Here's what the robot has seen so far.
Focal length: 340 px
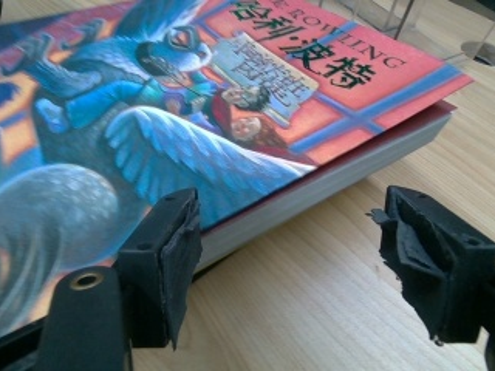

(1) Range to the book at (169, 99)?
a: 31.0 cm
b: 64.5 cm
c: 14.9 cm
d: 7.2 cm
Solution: c: 14.9 cm
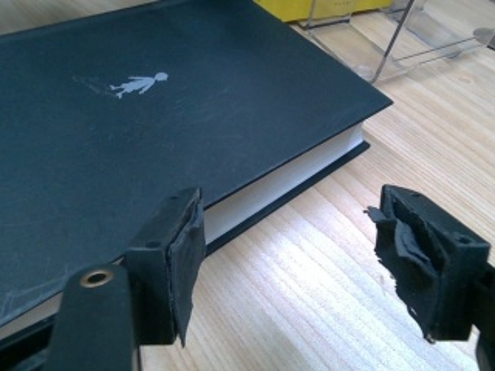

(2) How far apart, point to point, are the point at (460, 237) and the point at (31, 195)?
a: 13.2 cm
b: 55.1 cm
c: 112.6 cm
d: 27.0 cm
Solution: a: 13.2 cm
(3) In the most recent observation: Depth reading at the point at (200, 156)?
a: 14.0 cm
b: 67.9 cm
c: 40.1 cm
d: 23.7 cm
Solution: a: 14.0 cm
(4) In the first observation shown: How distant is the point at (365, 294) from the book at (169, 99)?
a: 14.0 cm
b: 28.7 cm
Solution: a: 14.0 cm
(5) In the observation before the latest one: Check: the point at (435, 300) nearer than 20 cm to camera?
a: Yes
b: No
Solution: a: Yes
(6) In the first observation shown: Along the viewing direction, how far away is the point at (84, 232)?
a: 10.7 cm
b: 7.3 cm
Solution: a: 10.7 cm
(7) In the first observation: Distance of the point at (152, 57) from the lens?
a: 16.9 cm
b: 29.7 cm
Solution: a: 16.9 cm
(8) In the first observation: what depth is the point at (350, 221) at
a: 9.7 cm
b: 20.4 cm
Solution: b: 20.4 cm
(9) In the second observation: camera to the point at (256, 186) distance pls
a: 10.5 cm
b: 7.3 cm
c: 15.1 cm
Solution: c: 15.1 cm
